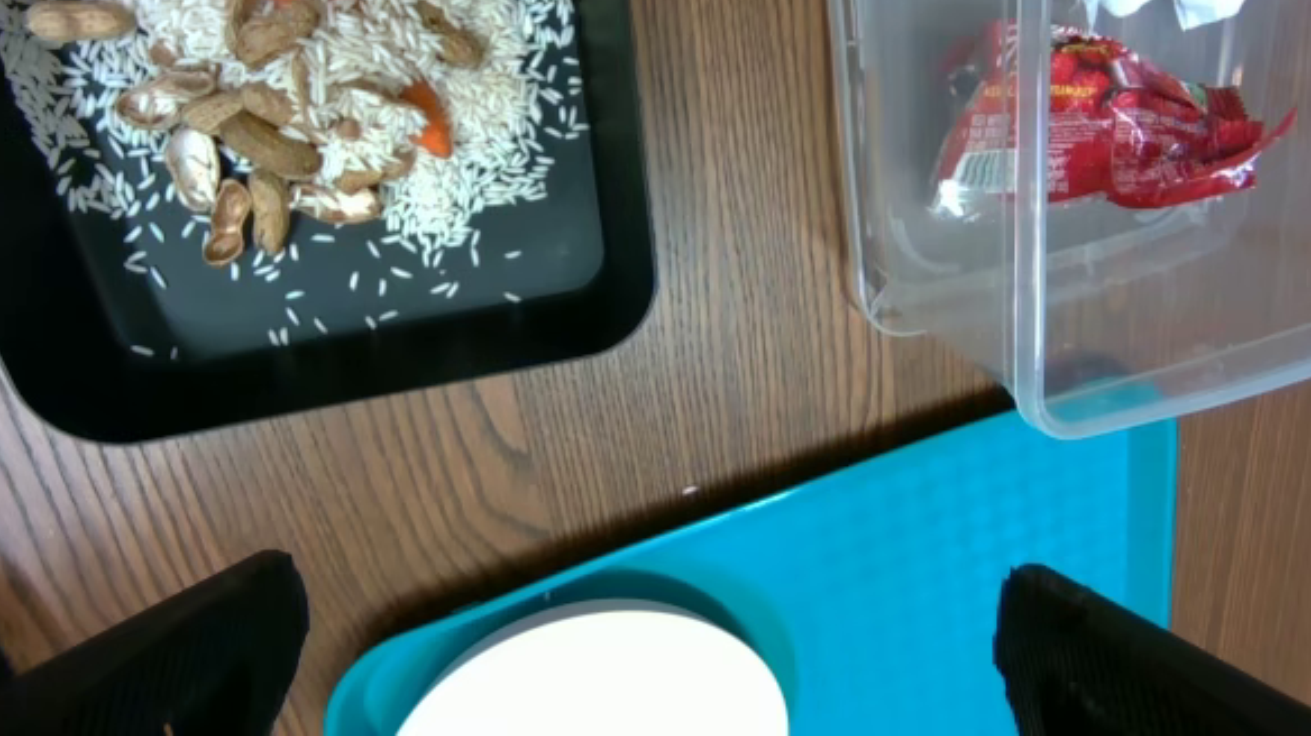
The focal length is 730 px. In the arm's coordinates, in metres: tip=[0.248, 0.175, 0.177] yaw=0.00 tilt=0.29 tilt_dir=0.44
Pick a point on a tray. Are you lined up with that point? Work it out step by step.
Tray: pixel (70, 310)
Going straight down, the gripper lands at: (521, 265)
Error right in the image ≈ -0.141 m
Error up in the image ≈ -0.005 m
Image right, in the arm's axes = (cos(yaw), sin(yaw)) = (cos(0.00), sin(0.00)) = (1.000, 0.000)
Image up, in the arm's axes = (-sin(yaw), cos(yaw)) = (0.000, 1.000)
Move = error right · image right + error up · image up = -0.141 · (1.000, 0.000) + (-0.005) · (0.000, 1.000) = (-0.141, -0.005) m
New position = tip + move = (0.248, 0.175) + (-0.141, -0.005) = (0.107, 0.170) m
Distance to move = √((-0.141)² + (-0.005)²) = 0.141 m
Lined up (within 0.02 m)? 0.141 ≥ 0.02, so no
